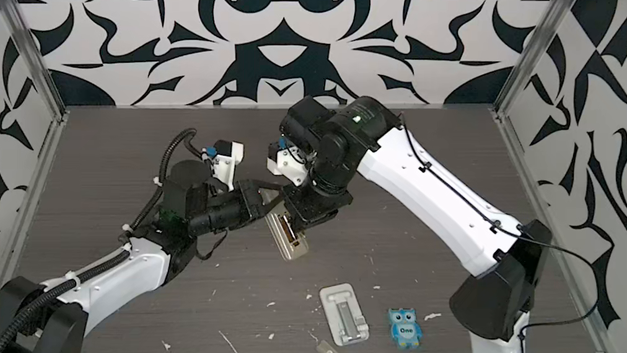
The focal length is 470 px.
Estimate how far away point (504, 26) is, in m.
1.100
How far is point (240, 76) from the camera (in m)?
1.199
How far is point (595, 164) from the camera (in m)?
0.943
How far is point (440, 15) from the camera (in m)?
1.076
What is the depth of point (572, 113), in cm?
101.0
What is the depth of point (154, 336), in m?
0.863
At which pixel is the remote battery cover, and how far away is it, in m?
(325, 348), 0.844 m
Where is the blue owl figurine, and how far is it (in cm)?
(405, 329), 85.1 cm
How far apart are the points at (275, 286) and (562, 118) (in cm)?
73.3
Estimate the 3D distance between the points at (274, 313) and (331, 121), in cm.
47.8
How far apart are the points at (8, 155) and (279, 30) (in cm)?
66.8
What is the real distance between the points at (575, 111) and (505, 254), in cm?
69.2
